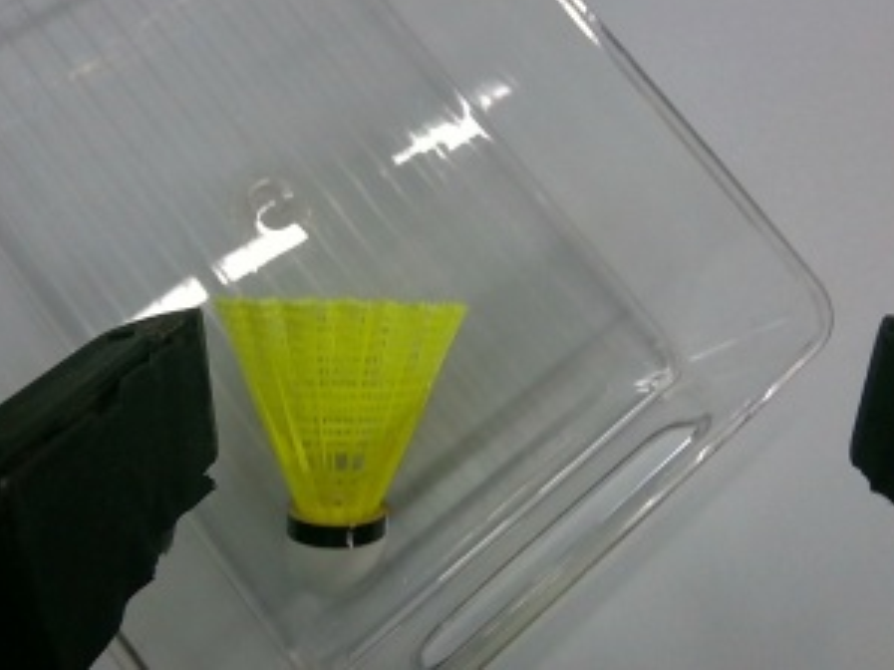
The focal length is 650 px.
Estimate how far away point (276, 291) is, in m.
0.206
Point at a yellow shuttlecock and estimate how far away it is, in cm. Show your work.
Position in the image: (342, 357)
Endpoints: (340, 300), (340, 584)
Span in pixels = 584 - 300 = 284 px
Physical span ~ 7.3 cm
Depth = focal length * physical span / span in pixels = 650 * 7.3 / 284 = 16.7 cm
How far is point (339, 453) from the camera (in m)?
0.162
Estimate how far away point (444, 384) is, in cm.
20.7
